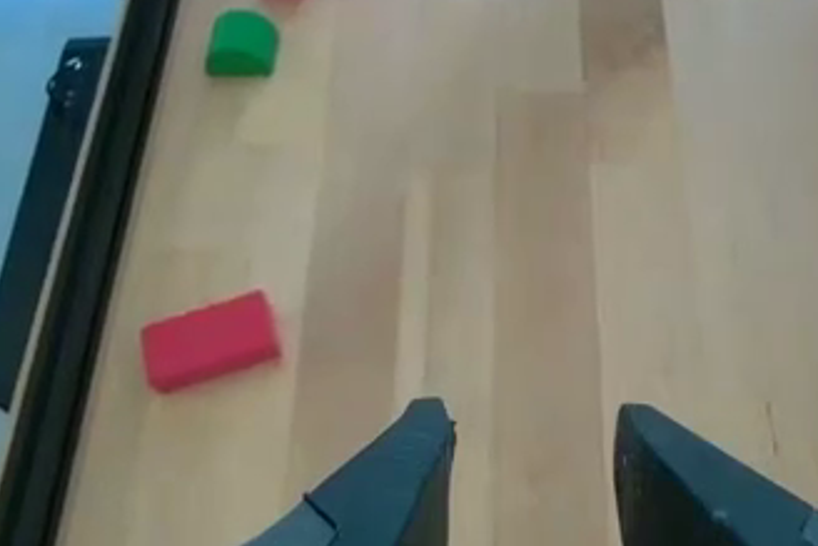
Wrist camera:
Q1. Turning the image 90 degrees clockwise, in which half would the green block located at [240, 56] land, bottom or top?
A1. top

Q2. Would cropping away the right half of this picture keep the red block located at [208, 342] in view?
A2. yes

